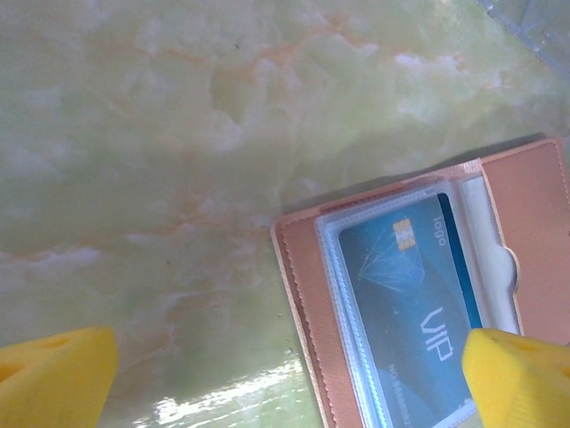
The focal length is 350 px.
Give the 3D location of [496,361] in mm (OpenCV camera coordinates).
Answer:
(48, 33, 78)

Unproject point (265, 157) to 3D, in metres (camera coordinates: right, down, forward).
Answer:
(-0.007, -0.021, 0.128)

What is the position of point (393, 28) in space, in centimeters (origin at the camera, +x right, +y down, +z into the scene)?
(4.7, -8.1, 15.2)

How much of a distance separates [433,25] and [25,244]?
0.18 m

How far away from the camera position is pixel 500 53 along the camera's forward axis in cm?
17.4

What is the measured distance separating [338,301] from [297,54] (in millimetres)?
96

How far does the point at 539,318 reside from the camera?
6.63 inches

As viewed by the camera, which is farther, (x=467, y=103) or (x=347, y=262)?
(x=467, y=103)

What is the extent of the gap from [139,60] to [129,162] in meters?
0.03

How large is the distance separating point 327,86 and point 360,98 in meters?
0.01

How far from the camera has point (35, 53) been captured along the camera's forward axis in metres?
0.10

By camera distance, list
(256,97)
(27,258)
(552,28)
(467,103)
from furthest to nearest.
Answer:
(552,28) → (467,103) → (256,97) → (27,258)

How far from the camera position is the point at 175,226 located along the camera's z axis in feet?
0.38

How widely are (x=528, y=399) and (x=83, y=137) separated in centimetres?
13.2

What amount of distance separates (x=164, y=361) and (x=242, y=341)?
0.03 metres

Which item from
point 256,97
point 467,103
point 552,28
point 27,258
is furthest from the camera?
point 552,28

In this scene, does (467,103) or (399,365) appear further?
(467,103)

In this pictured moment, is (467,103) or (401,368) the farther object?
(467,103)

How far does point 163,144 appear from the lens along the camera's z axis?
0.380ft

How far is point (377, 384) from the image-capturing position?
134 mm

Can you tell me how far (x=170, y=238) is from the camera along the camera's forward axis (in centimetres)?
11.5

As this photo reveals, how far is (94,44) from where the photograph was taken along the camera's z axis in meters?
0.11

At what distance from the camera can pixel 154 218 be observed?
114 millimetres
